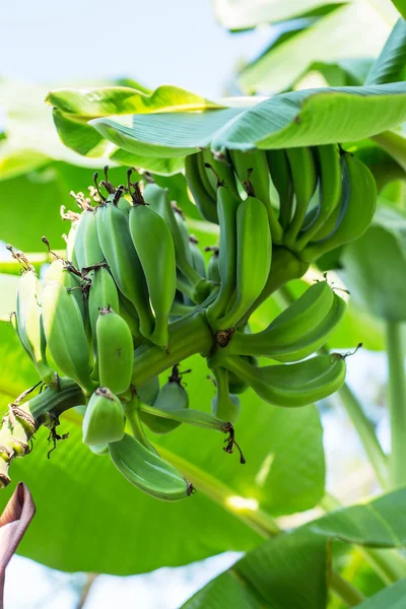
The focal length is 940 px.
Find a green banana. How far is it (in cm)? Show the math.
Pixel: (155, 263)
Endpoints: (137, 186), (165, 346)
Size in pixels = √((165 − 137)² + (346 − 186)²) = 162 px
Real size ≈ 14.0 cm
Depth = focal length × real size ÷ size in pixels = 940 × 14.0 ÷ 162 = 81.2 cm
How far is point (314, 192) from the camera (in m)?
0.894
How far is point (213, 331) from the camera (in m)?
0.829
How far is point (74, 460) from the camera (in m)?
1.060
